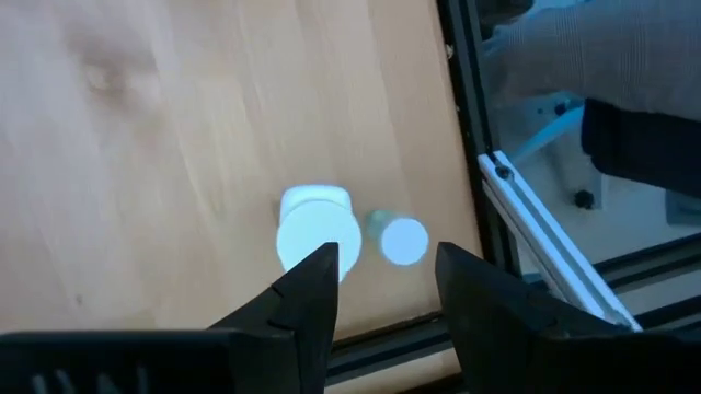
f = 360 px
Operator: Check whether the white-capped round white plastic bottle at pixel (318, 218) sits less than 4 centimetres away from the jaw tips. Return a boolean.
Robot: False
